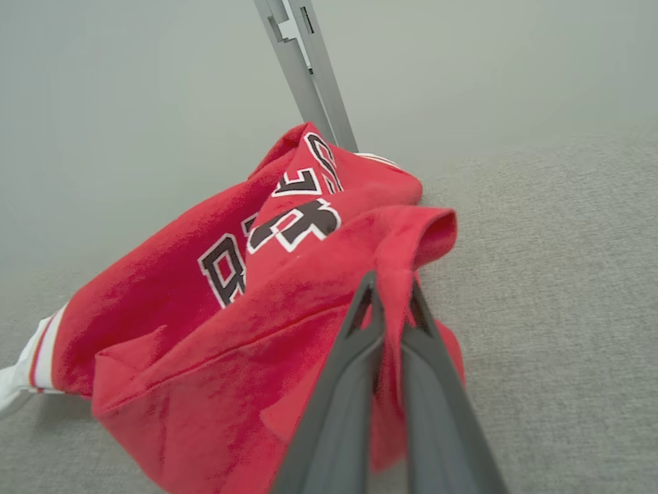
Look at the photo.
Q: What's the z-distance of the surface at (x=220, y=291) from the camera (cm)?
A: The depth is 22.7 centimetres.
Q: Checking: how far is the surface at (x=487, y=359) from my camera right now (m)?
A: 0.167 metres from the camera.
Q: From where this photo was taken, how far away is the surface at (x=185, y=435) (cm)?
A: 14.8 centimetres.
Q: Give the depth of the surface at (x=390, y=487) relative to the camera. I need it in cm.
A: 13.9 centimetres or so.
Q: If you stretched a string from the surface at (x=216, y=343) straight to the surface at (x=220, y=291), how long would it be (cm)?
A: roughly 8.7 centimetres
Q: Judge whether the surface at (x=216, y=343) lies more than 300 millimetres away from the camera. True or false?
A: False
